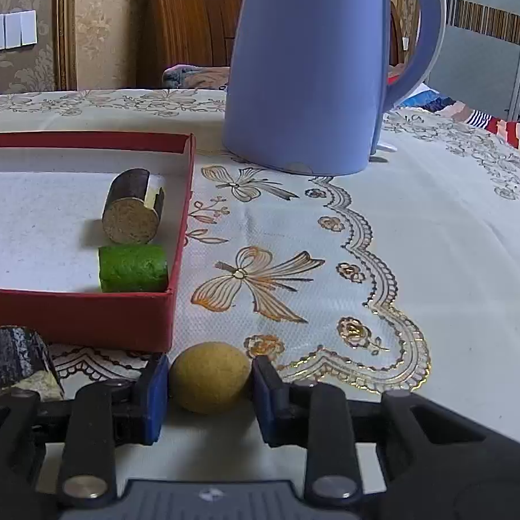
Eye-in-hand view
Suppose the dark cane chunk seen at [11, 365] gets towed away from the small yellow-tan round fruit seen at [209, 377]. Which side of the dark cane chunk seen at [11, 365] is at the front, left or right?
left
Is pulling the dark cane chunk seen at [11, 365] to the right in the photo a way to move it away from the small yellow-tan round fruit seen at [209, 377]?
no
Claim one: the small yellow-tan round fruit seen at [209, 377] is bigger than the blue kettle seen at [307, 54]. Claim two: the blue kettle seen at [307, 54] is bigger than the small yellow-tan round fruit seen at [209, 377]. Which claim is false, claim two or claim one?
claim one
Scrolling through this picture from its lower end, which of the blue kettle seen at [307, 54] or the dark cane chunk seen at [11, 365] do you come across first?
the dark cane chunk
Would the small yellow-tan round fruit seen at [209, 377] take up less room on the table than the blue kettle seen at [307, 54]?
yes
